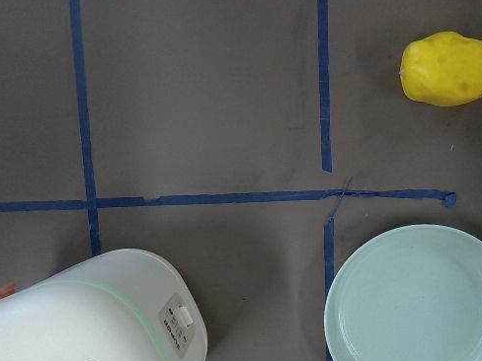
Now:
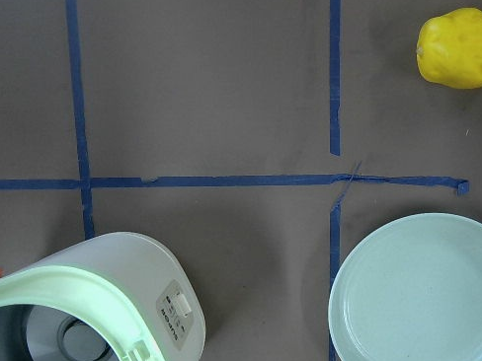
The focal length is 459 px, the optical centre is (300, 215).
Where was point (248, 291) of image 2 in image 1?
[247, 303]
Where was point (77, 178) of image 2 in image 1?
[84, 199]
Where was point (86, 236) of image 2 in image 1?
[93, 253]
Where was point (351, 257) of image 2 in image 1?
[344, 269]
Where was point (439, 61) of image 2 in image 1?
[420, 82]
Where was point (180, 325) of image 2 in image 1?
[182, 336]
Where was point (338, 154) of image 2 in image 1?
[330, 170]
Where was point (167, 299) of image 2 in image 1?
[169, 311]
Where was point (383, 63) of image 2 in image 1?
[370, 84]
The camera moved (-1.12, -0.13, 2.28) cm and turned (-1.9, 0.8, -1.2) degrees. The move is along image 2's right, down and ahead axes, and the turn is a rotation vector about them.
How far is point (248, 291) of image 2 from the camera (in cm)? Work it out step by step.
Match in image 1: (247, 303)
Lens distortion: small
With the camera's turn undone = (247, 303) rotated by (1.9, -0.8, 1.2) degrees = (239, 286)
Disparity in x = 239 - 248 = -9 px, too small to triangulate
Depth ~ 46.5 cm
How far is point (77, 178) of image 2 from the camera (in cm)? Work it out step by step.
Match in image 1: (84, 199)
Lens distortion: small
With the camera's turn undone = (84, 199) rotated by (1.9, -0.8, 1.2) degrees = (76, 179)
Disparity in x = 76 - 77 = -1 px, too small to triangulate
Depth ~ 44.5 cm
